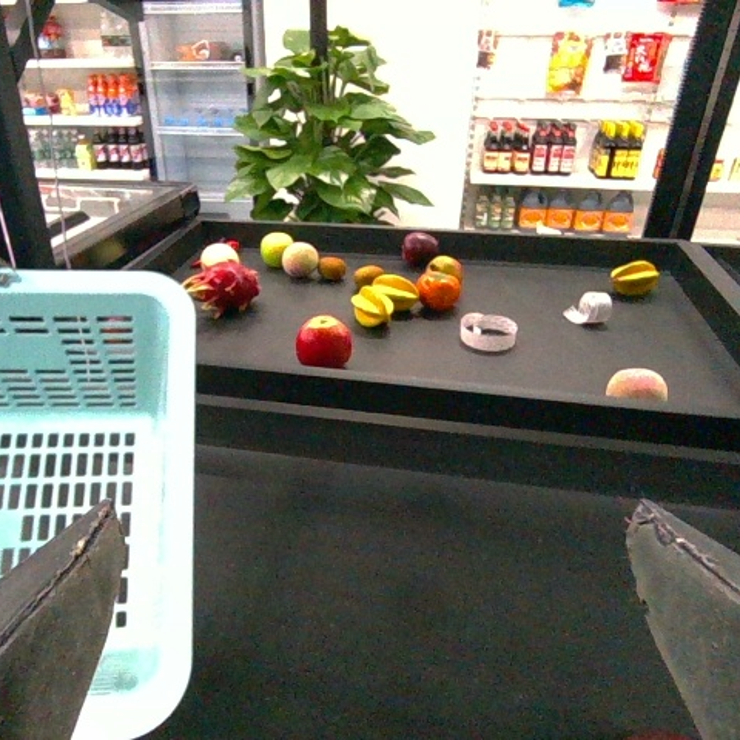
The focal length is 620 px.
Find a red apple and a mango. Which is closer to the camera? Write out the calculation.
Red apple: pixel (324, 341), depth ≈ 101.6 cm
Mango: pixel (632, 276), depth ≈ 126.0 cm
Depths: 101.6 < 126.0
Answer: red apple
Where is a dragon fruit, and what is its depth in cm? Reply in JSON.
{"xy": [218, 285], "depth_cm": 118.9}
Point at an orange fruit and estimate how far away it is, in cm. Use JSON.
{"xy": [441, 289], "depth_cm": 120.2}
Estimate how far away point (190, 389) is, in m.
0.383
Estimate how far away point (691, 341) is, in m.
1.089
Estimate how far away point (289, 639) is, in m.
0.578
